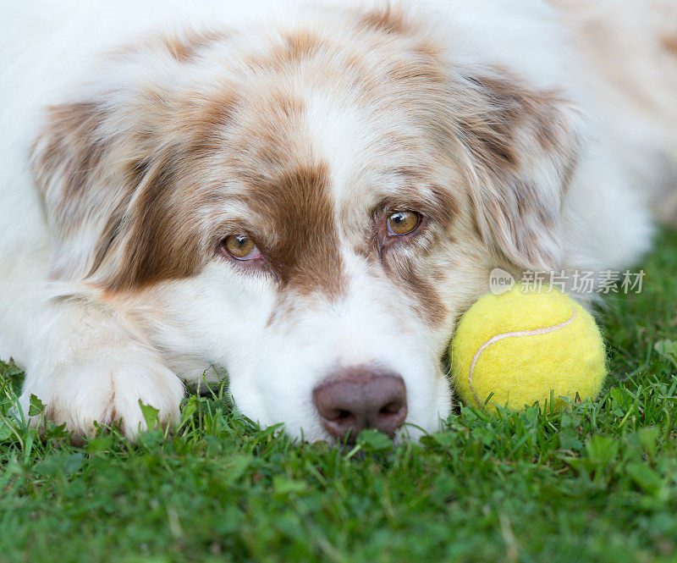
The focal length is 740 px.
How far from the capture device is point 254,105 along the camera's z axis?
2.37 m

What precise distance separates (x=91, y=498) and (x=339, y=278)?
928mm

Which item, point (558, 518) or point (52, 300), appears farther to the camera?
point (52, 300)

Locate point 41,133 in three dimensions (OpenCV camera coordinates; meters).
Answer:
(-1.04, -0.52, 2.60)

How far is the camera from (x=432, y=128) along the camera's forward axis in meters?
2.53

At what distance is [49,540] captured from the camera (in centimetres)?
158

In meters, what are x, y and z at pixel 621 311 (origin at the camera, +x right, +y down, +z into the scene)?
(1.24, 0.13, 3.24)

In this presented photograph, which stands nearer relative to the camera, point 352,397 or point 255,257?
point 352,397

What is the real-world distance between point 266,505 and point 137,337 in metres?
1.09

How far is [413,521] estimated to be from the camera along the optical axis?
154 cm

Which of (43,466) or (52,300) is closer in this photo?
(43,466)

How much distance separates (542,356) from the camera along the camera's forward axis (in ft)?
7.22

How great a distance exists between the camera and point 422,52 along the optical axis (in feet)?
8.61

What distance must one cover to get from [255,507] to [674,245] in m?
3.85

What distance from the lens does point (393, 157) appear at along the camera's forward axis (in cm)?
236

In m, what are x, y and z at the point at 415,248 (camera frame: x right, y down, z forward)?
(0.25, -0.11, 2.43)

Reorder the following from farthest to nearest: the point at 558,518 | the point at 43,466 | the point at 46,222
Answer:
1. the point at 46,222
2. the point at 43,466
3. the point at 558,518

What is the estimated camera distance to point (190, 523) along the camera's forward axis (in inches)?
61.7

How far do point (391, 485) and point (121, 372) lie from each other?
3.03 feet

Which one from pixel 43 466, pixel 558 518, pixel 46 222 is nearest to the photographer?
pixel 558 518

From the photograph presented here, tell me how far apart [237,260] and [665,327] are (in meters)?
1.82

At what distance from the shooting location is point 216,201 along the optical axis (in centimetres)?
236

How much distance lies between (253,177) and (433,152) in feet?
2.06
